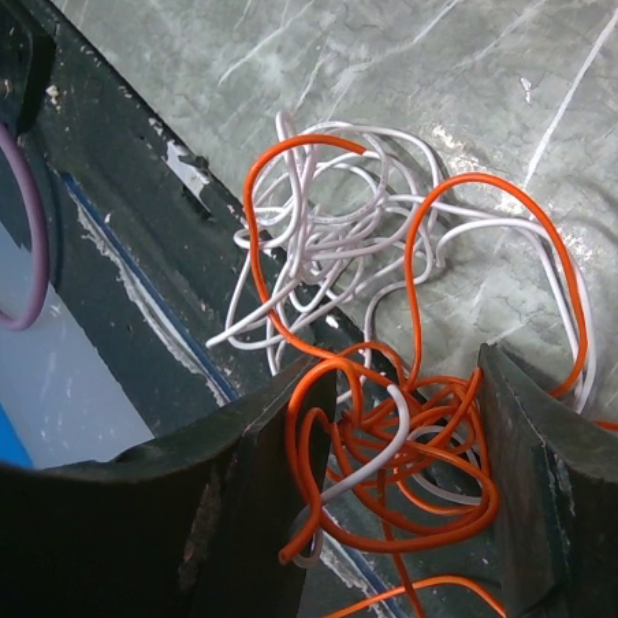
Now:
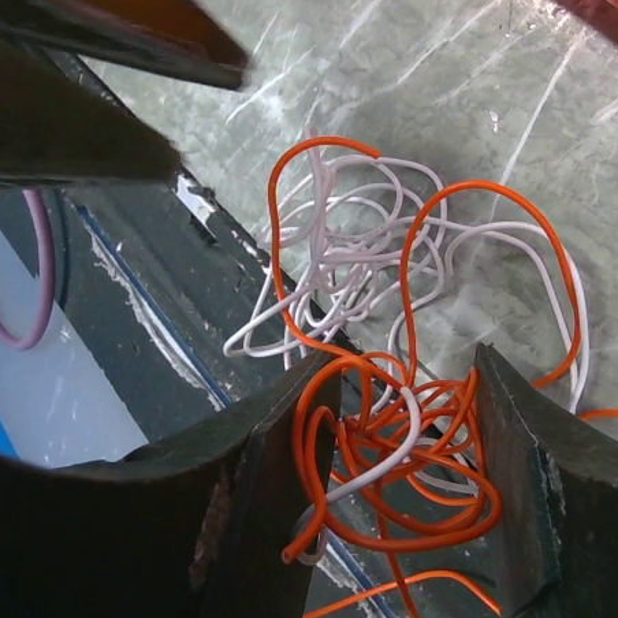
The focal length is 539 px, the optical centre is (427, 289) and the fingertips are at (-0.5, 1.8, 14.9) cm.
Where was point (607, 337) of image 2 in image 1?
out of view
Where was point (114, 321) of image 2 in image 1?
[105, 298]
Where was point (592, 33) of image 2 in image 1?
out of view
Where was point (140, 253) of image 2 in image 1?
[130, 226]
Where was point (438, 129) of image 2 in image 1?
[459, 97]
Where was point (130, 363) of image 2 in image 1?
[124, 342]
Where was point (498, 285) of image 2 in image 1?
[526, 277]
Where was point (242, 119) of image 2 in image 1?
[237, 80]
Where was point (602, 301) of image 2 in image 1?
out of view
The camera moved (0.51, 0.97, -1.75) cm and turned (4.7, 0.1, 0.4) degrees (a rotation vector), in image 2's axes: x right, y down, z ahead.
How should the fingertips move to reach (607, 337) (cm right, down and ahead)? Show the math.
Same point in image 1: out of view, so can't triangulate
Depth ≈ 14.4 cm
Right of the camera = (x − centre x) × depth / focal length = (607 − 427) × 14.4 / 539 = 4.8 cm
Down from the camera = (y − centre y) × depth / focal length = (337 − 289) × 14.4 / 539 = 1.3 cm
Offset = (right, down, depth) − fingertips = (4.8, 1.3, 14.4) − (-0.5, 1.8, 14.9) = (5.3, -0.5, -0.5) cm
Is that point where the fingertips would close? no
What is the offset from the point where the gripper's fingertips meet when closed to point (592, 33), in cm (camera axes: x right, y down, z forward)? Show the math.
Same point in image 1: out of view, so can't triangulate
Depth ≈ 14.2 cm
Right of the camera = (x − centre x) × depth / focal length = (592 − 427) × 14.2 / 539 = 4.3 cm
Down from the camera = (y − centre y) × depth / focal length = (33 − 289) × 14.2 / 539 = -6.7 cm
Offset = (right, down, depth) − fingertips = (4.3, -6.7, 14.2) − (-0.5, 1.8, 14.9) = (4.8, -8.5, -0.7) cm
Is that point where the fingertips would close? no
